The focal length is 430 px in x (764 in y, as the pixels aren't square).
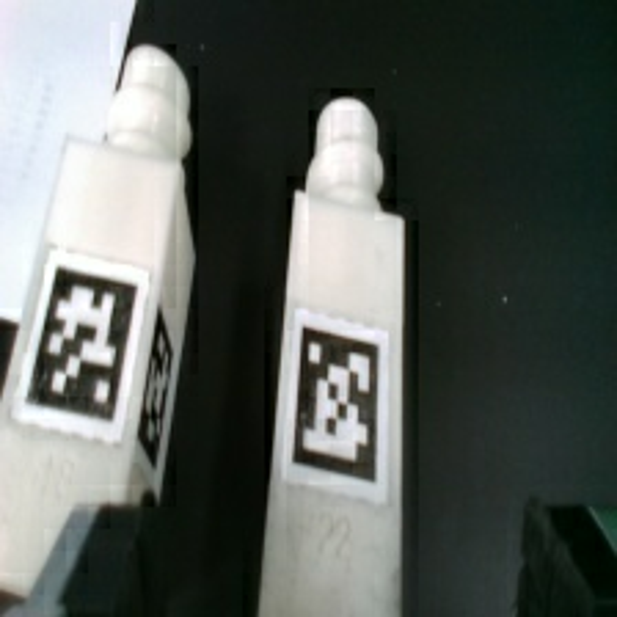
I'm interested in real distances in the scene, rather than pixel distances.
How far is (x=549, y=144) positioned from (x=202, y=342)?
0.136m

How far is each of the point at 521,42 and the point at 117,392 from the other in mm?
169

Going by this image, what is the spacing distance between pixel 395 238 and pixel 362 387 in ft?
0.086

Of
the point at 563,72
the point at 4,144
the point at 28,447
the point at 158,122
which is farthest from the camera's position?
the point at 563,72

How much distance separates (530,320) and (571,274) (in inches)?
0.82

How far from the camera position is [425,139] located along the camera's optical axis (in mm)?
163

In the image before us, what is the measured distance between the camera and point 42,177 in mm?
142

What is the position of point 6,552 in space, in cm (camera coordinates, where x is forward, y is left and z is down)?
(8.7, 6.1, 2.8)

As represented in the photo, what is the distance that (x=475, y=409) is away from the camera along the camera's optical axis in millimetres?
139

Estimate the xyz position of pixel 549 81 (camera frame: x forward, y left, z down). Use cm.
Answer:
(17.6, -9.5, -5.1)

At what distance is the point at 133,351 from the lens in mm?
101

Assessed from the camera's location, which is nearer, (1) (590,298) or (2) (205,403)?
(2) (205,403)

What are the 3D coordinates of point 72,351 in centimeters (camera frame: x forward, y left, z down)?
(9.9, 5.4, 0.6)

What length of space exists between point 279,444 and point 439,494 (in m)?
0.057

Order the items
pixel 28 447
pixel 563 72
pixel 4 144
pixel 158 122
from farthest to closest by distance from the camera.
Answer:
pixel 563 72 > pixel 4 144 > pixel 158 122 > pixel 28 447

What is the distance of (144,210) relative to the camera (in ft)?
0.361

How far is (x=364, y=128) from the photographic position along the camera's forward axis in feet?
0.429

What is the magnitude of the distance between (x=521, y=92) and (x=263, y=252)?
11.0 cm

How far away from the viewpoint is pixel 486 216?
0.516 ft

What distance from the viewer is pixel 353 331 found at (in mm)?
108

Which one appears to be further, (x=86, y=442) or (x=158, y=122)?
(x=158, y=122)

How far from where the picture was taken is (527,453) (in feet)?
0.450

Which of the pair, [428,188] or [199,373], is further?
[428,188]
